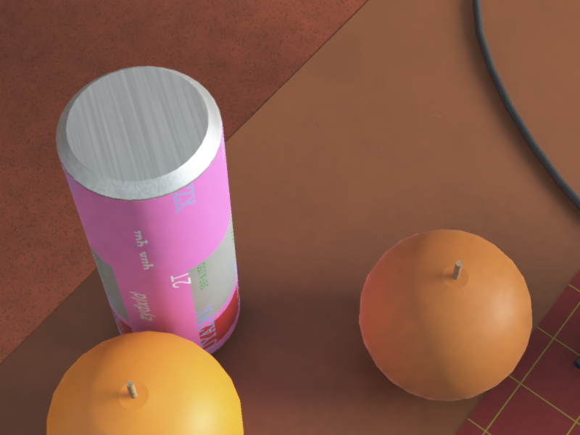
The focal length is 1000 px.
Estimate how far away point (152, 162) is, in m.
0.309
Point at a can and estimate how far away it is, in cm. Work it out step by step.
Position in the image: (154, 201)
Edge pixels: (80, 219), (230, 204)
Size in pixels = √((230 − 80)² + (219 − 204)²) = 151 px
Actual size ≈ 5.1 cm
Depth = focal length × actual size ÷ size in pixels = 1000 × 5.1 ÷ 151 = 33.8 cm
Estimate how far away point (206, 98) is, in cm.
32.4
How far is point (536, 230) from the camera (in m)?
0.452
